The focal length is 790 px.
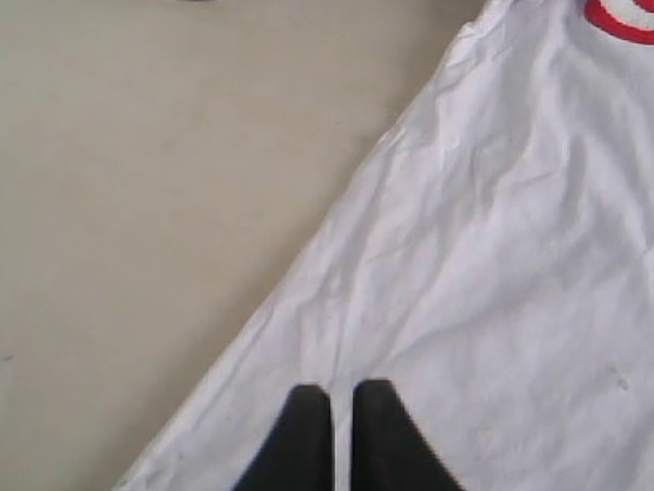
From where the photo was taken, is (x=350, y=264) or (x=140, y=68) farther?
(x=140, y=68)

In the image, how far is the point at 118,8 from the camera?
745mm

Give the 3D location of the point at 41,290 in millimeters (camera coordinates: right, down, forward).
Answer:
(-197, 31, 551)

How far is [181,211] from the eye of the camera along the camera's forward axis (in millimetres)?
541

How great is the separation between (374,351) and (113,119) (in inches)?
13.33

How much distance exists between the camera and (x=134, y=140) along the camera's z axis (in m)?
0.611

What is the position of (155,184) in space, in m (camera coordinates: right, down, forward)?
(-0.123, -0.044, 0.569)

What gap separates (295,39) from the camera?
0.604 metres

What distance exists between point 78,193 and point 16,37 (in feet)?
0.927

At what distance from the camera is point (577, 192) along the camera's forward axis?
1.374ft

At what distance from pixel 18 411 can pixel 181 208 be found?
0.163 meters

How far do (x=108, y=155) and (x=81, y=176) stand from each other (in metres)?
0.026

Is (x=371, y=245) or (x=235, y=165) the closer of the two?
(x=371, y=245)

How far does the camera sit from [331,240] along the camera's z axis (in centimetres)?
46.3

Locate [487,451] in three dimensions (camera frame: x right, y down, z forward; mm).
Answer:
(72, 93, 360)

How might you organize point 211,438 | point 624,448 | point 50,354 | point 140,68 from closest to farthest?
point 624,448, point 211,438, point 50,354, point 140,68

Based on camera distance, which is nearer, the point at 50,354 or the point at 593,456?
the point at 593,456

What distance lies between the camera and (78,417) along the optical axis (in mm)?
471

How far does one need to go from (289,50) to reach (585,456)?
0.378m

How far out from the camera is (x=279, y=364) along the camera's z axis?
42.8 centimetres

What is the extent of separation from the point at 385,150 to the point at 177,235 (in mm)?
151

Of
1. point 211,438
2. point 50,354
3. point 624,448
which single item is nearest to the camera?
point 624,448

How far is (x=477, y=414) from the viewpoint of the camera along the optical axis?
371 mm
